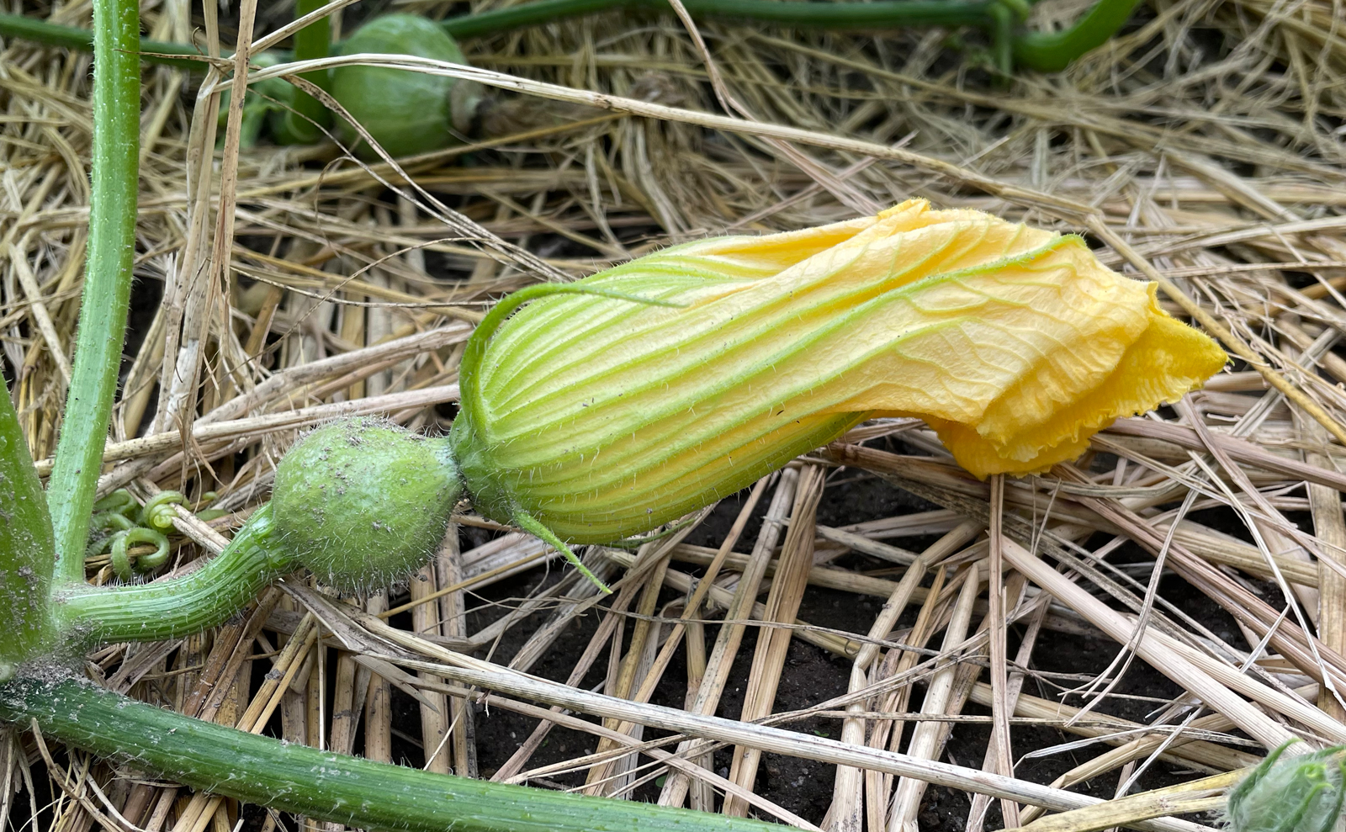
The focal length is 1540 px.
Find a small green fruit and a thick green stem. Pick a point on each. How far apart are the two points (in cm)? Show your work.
Small green fruit: at (363, 501), depth ≈ 22.9 cm
Thick green stem: at (179, 592), depth ≈ 23.6 cm
Gap across the image ≈ 3.3 cm
Depth gap = 23.6 − 22.9 = 0.7 cm
Straight-line distance = √(gap across the image² + depth gap²) = √(3.3² + 0.7²) = 3.4 cm
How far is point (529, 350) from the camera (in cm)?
23.3
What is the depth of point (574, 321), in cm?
23.3
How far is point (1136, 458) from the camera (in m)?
0.28
